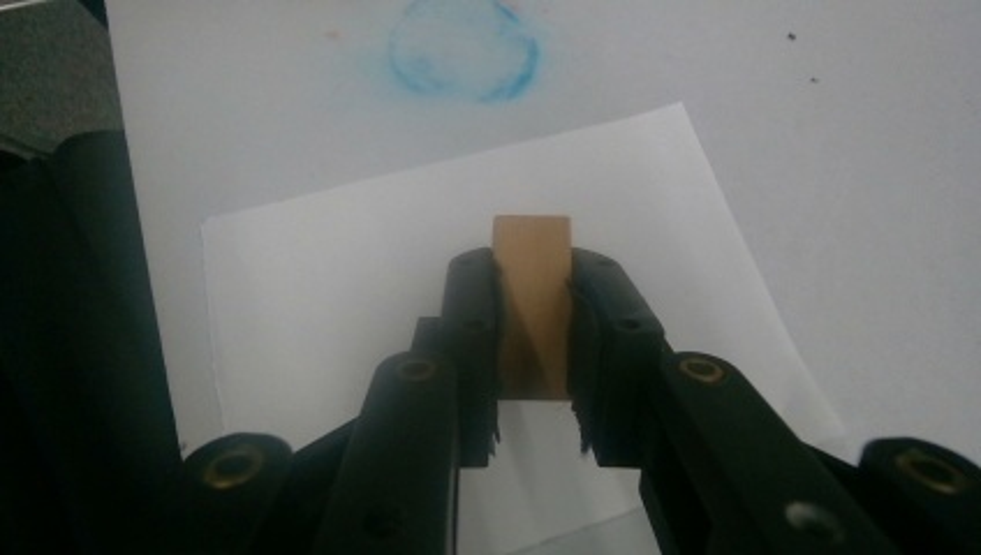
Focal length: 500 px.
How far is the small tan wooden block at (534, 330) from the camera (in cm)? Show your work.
Real size ≈ 3.7 cm
Opposite edges: (531, 215), (536, 397)
Size in pixels = √((536 − 531)² + (397 − 215)²) = 182 px
Depth = focal length × real size ÷ size in pixels = 500 × 3.7 ÷ 182 = 10.2 cm
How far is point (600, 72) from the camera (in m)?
0.163
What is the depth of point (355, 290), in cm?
13.8
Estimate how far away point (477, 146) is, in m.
0.152
